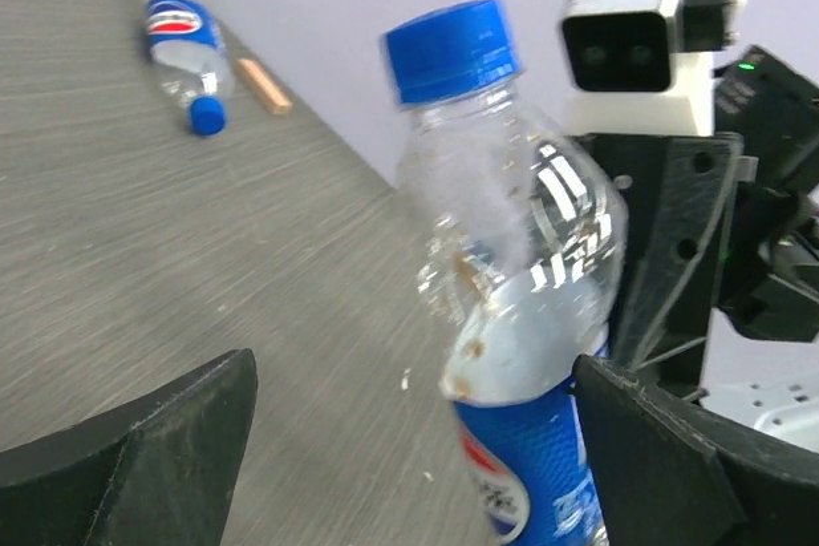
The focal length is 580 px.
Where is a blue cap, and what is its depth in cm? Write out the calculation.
Location: (450, 53)
Opposite edges: (390, 70), (508, 34)
Span in the image = √((508 - 390)² + (70 - 34)²) = 123 px
Actual span ≈ 2.9 cm
Distance = focal length · actual span / span in the image = 580 · 2.9 / 123 = 13.7 cm
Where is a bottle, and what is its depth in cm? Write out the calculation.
Location: (183, 35)
Opposite edges: (154, 62), (223, 42)
Span in the image = √((223 - 154)² + (62 - 42)²) = 72 px
Actual span ≈ 7.0 cm
Distance = focal length · actual span / span in the image = 580 · 7.0 / 72 = 56.4 cm
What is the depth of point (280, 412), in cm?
37.7
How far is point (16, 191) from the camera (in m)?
0.35
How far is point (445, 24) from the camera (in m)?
0.13
